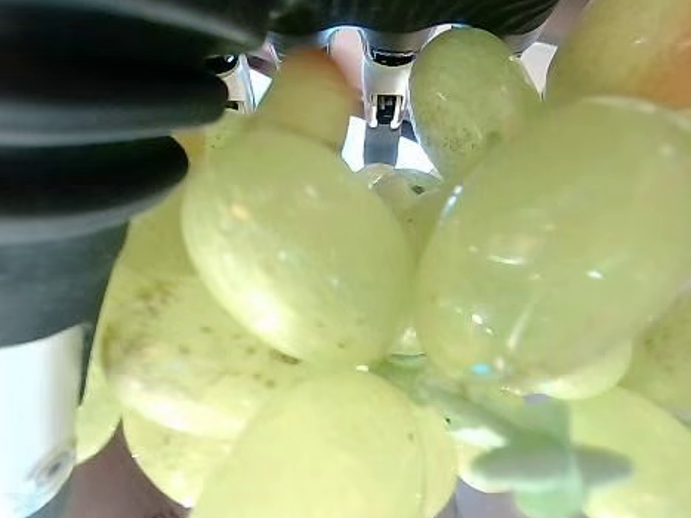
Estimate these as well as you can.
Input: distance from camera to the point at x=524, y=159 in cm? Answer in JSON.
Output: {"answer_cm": 6}
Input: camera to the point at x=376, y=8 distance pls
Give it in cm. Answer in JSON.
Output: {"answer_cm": 7}
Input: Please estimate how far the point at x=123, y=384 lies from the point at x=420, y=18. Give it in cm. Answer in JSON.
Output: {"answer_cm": 7}
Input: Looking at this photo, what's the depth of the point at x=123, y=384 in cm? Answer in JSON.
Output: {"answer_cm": 6}
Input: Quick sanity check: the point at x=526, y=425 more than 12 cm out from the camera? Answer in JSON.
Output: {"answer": false}
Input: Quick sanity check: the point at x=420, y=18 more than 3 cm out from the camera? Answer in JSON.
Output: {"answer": true}
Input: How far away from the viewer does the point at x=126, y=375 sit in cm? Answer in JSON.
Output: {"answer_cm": 6}
